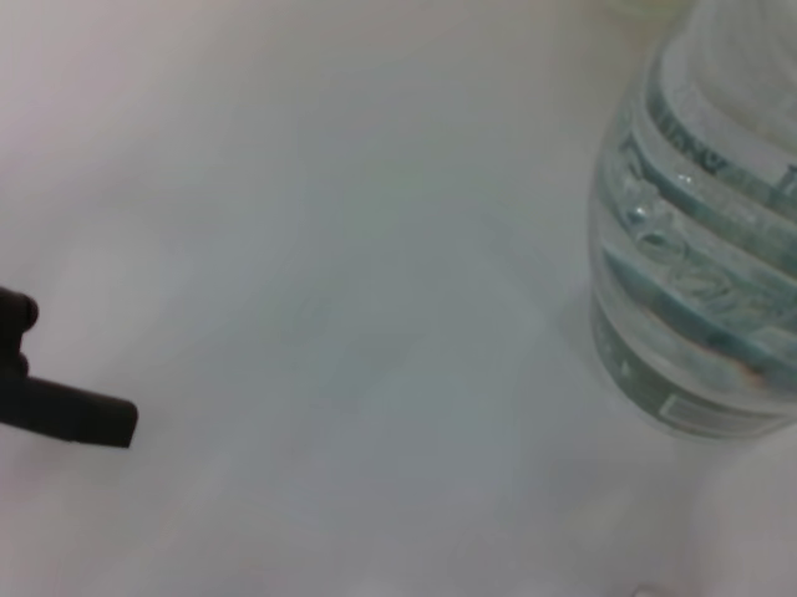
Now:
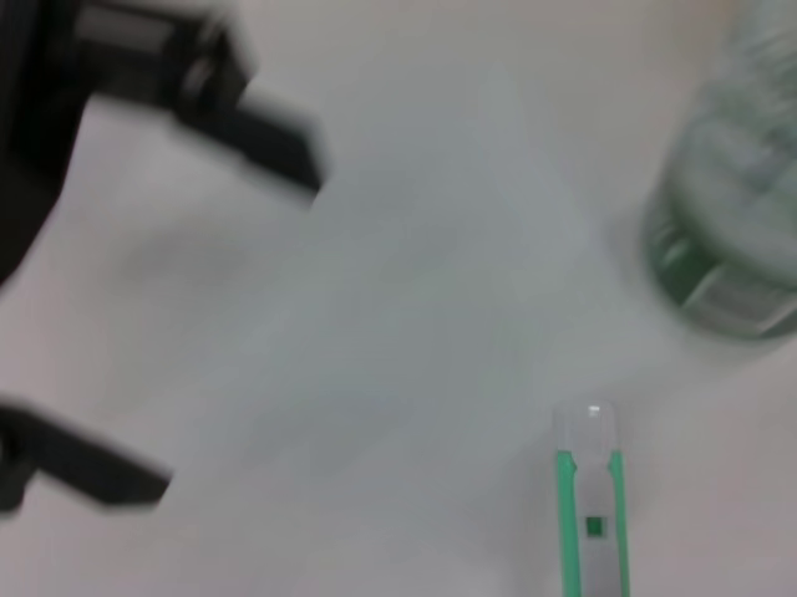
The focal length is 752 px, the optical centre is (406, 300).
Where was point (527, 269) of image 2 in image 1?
[490, 355]
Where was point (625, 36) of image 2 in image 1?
[558, 64]
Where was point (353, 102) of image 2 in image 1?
[265, 191]
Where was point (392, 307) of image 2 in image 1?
[344, 425]
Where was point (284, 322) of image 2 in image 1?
[225, 461]
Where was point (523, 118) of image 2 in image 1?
[458, 179]
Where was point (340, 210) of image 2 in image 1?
[269, 319]
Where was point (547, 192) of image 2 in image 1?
[498, 260]
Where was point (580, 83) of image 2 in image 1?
[516, 128]
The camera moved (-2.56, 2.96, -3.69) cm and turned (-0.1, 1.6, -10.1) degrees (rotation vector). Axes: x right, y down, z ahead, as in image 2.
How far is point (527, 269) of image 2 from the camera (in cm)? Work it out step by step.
In image 1: (490, 355)
Lens distortion: small
Corrected for the turn = (490, 355) rotated by (0.1, -1.6, 10.1) degrees = (458, 366)
Disparity in y = 366 - 269 = 97 px
Pixels from centre = 366 - 300 = 66 px
Depth = (focal length · move down - pixels from centre · move ahead) / disparity = (752 · 2.96 - 66 · (-3.69)) / 97 = (2225.92 - (-243.54)) / 97 = 2469.46 / 97 = 25.5 cm
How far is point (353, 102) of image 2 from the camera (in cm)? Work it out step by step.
In image 1: (265, 191)
Lens distortion: small
Corrected for the turn = (265, 191) rotated by (0.1, -1.6, 10.1) degrees = (265, 164)
Disparity in x = 265 - 353 = -88 px
Pixels from centre = 265 - 406 = -141 px
Depth = (focal length · move right - pixels from centre · move ahead) / disparity = (752 · (-2.56) - (-141) · (-3.69)) / (-88) = (-1925.12 - 520.29) / (-88) = -2445.41 / (-88) = 27.8 cm
